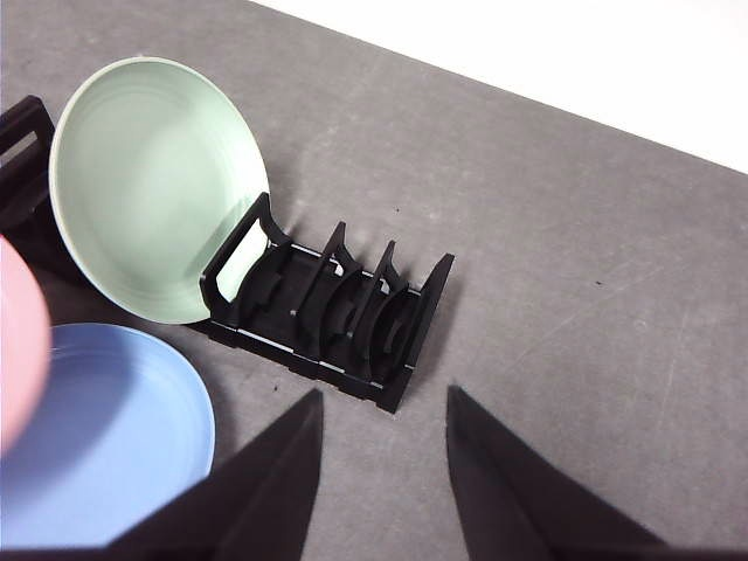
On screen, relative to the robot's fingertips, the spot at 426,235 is higher.
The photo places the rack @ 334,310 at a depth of 46.6 centimeters.
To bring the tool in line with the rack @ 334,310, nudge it left.
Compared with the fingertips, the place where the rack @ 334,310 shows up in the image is higher.
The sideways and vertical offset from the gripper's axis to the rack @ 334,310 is 4.3 centimeters left and 12.3 centimeters down.
